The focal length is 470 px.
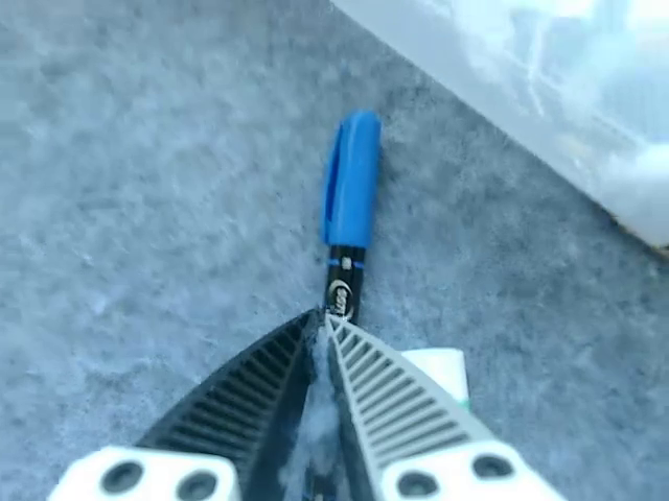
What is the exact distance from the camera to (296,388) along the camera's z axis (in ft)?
0.36

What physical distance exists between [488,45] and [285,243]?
0.287 feet

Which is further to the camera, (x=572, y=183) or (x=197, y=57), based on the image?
(x=197, y=57)

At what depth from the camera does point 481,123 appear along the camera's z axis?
145 mm

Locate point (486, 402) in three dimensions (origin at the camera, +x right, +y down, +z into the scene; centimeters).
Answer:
(4.4, 4.4, 13.6)

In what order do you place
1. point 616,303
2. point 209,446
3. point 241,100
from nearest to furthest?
point 209,446 → point 616,303 → point 241,100

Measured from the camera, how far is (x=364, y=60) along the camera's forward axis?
5.92 inches

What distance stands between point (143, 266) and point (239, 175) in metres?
0.04

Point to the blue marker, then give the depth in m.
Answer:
[350,188], 0.138 m

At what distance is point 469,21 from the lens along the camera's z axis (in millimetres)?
148

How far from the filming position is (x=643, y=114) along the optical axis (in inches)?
5.31

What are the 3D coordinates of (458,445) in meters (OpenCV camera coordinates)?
(0.022, 0.034, 0.083)

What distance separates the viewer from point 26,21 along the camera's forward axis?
0.17 m

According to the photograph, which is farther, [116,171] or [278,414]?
[116,171]

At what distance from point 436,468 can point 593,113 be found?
0.11m

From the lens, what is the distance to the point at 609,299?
133 mm

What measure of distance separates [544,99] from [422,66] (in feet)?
0.12

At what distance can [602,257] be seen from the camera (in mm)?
135
